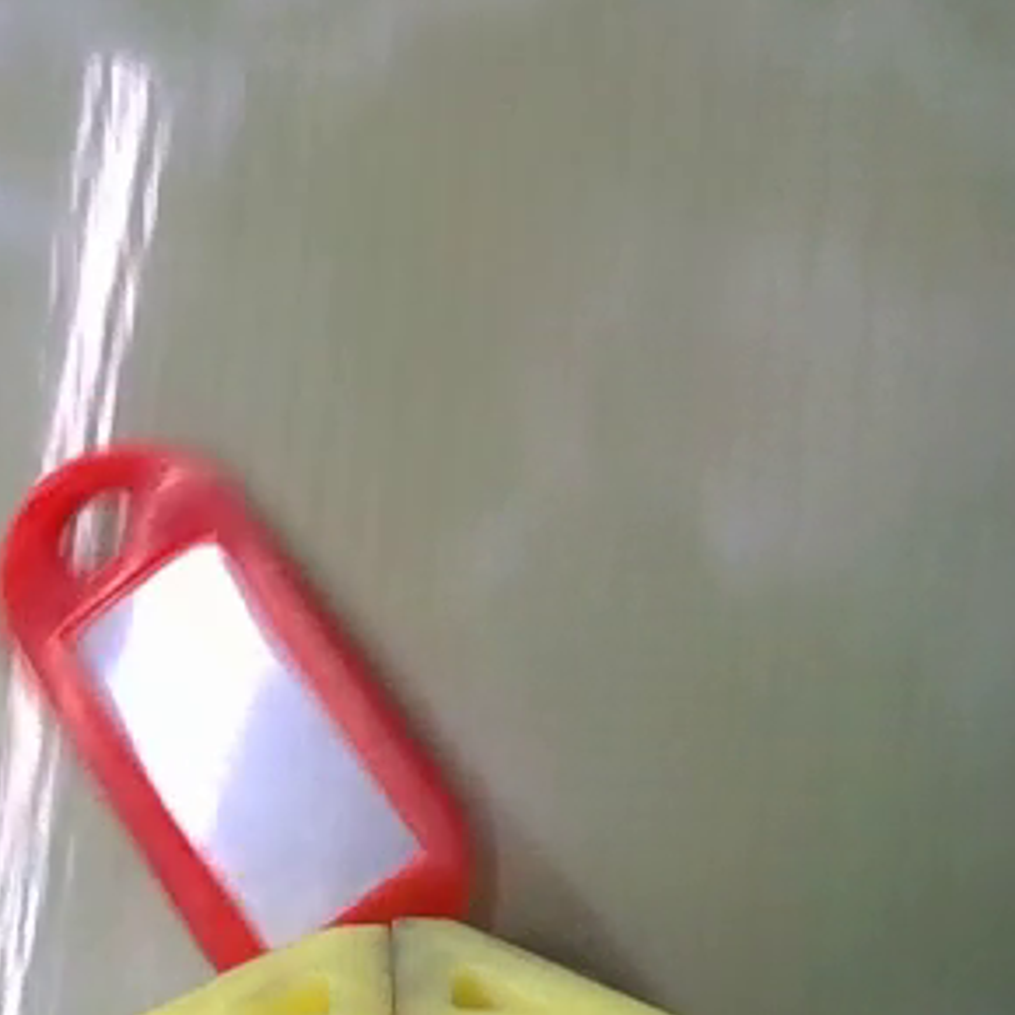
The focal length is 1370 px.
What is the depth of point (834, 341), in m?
0.105
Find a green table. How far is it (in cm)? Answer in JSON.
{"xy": [922, 145], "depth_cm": 10.6}
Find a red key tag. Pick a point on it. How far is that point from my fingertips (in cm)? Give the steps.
Where the fingertips would meet: pixel (392, 994), depth: about 9.3 cm
Red key tag: pixel (236, 733), depth: about 10.6 cm
Ahead = object depth - fingertip depth = 10.6 - 9.3 = 1.3 cm
Right of the fingertips: about -1.2 cm
Down from the fingertips: about -1.5 cm
Straight-line distance = sqrt(ahead^2 + right^2 + down^2) = sqrt(1.3^2 + (-1.2)^2 + (-1.5)^2) = 2.3 cm
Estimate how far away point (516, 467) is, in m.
0.107
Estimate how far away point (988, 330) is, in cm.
10.3
